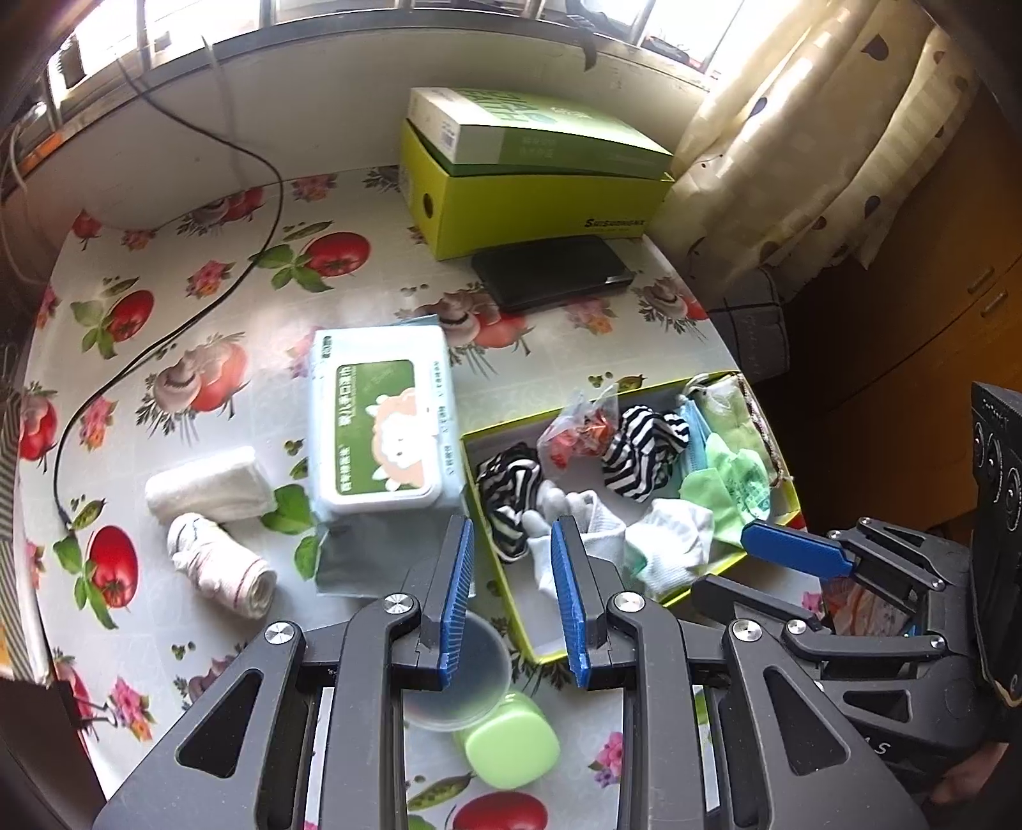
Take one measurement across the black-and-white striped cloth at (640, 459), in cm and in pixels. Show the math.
True size ≈ 6.5 cm
Opposite edges: (624, 496), (661, 414)
Size in the image = √((661 - 624)² + (496 - 414)²) = 90 px
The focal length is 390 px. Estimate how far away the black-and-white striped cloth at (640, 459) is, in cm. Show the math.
Distance = focal length · true size / size in the image = 390 · 6.5 / 90 = 28.2 cm
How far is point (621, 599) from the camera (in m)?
0.080
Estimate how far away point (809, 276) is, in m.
0.645
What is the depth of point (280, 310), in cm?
29.5
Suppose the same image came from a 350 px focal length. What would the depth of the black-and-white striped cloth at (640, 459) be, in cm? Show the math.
Distance = focal length · true size / size in the image = 350 · 6.5 / 90 = 25.3 cm
